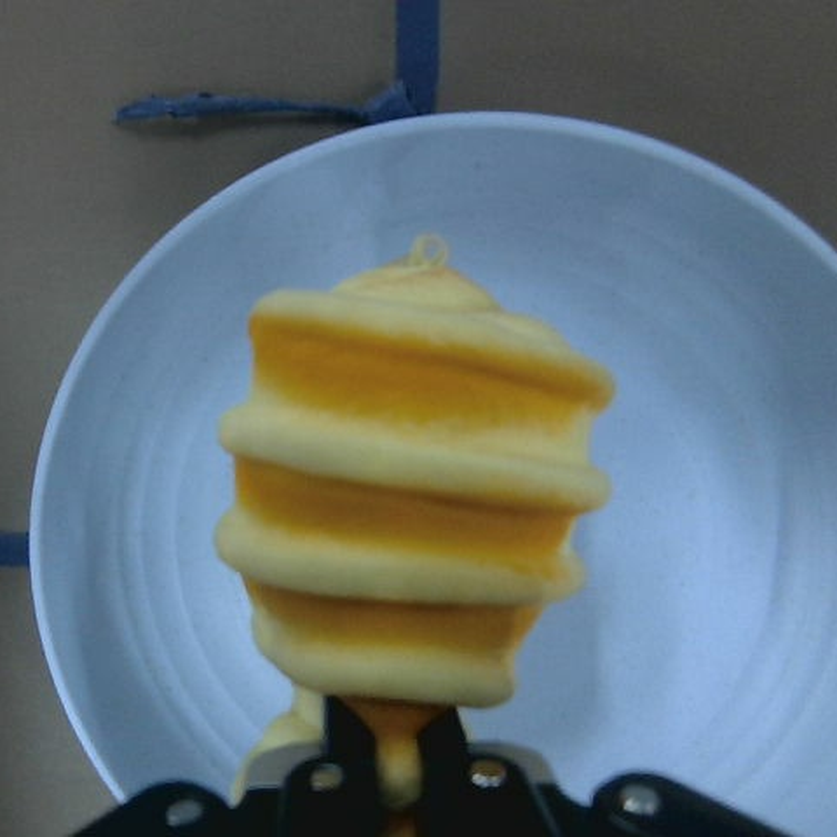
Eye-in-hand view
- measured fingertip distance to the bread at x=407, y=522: 6.5 centimetres.
